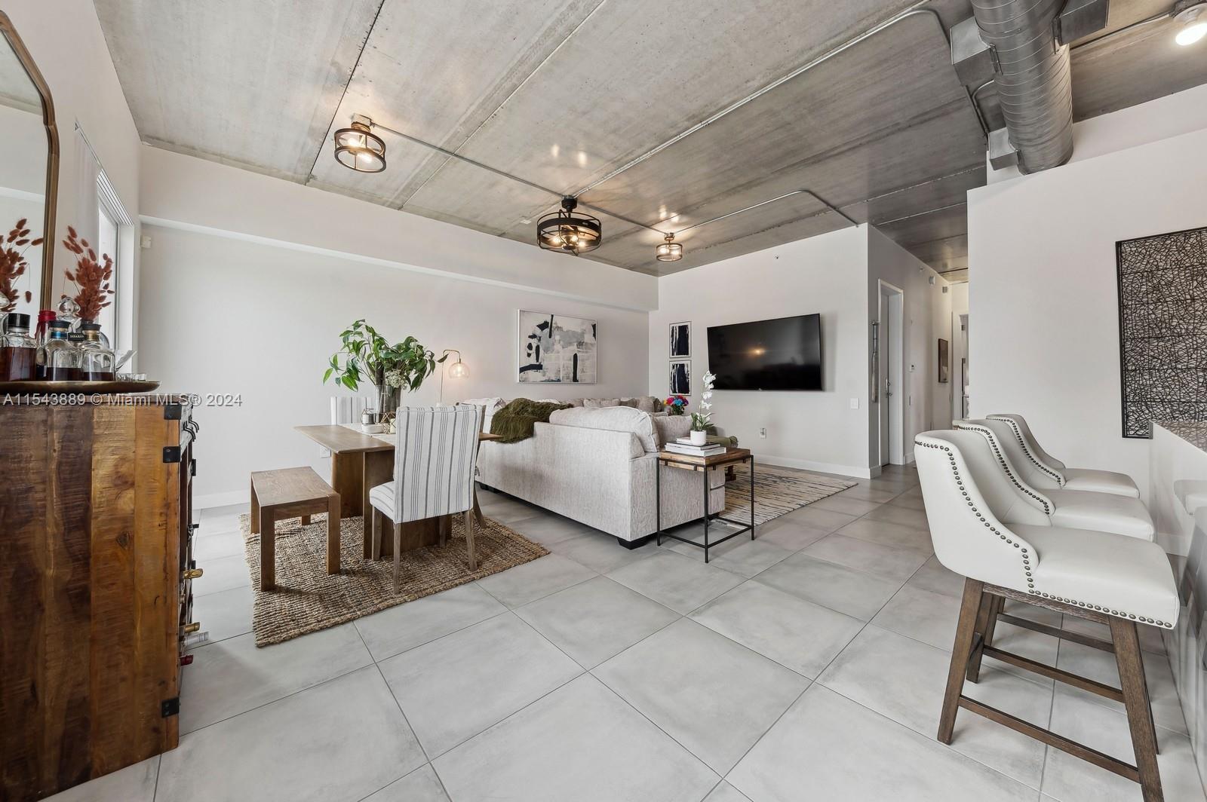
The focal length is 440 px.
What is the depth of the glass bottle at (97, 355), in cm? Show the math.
Opposite edges: (96, 323), (96, 381)
Real size ≈ 17.7 cm
Apparent size = 381 − 323 = 58 px
Depth = focal length × real size / apparent size = 440 × 17.7 / 58 = 134.3 cm
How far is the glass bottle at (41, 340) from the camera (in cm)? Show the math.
Opposite edges: (49, 309), (37, 376)
Real size ≈ 19.4 cm
Apparent size = √((49 − 37)² + (376 − 309)²) = 68 px
Depth = focal length × real size / apparent size = 440 × 19.4 / 68 = 125.5 cm
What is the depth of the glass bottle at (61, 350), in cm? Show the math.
Opposite edges: (60, 319), (62, 380)
Real size ≈ 17.5 cm
Apparent size = √((62 − 60)² + (380 − 319)²) = 61 px
Depth = focal length × real size / apparent size = 440 × 17.5 / 61 = 126.2 cm
